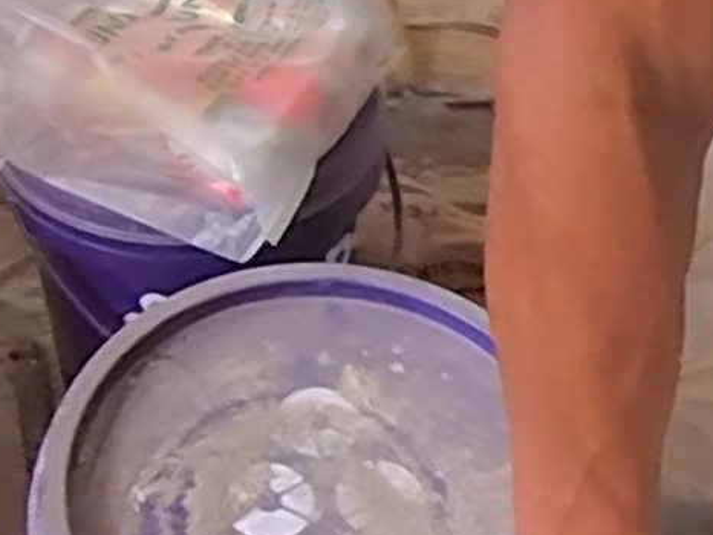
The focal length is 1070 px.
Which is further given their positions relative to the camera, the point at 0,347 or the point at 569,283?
the point at 0,347

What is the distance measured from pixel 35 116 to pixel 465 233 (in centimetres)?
51.9

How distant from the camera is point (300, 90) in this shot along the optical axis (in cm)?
71.3

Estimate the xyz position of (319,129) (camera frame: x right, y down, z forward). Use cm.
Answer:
(-2.6, -9.6, 73.5)

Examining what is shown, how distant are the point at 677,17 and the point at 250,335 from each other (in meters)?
0.419

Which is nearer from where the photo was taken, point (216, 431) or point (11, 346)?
point (216, 431)

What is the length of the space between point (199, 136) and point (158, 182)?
0.139ft

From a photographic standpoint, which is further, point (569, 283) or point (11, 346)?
point (11, 346)

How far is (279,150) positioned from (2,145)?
20.7 centimetres

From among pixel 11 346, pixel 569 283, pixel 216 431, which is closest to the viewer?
pixel 569 283

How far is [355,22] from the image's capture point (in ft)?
2.555

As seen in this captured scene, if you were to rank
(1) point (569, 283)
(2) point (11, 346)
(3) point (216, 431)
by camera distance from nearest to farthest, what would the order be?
(1) point (569, 283) < (3) point (216, 431) < (2) point (11, 346)

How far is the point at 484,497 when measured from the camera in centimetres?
60.2

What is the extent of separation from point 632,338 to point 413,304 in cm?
33.6

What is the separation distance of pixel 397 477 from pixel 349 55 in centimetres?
30.6

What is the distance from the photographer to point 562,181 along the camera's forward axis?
1.061 feet

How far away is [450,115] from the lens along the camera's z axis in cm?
127.2

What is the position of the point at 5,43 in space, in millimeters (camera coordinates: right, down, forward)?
(-229, -145, 667)

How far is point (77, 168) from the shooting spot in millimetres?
708

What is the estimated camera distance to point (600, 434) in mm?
379

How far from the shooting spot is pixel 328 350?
0.667 m

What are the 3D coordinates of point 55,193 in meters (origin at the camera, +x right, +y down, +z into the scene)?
(-0.211, -0.051, 0.734)

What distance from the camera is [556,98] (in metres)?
0.312
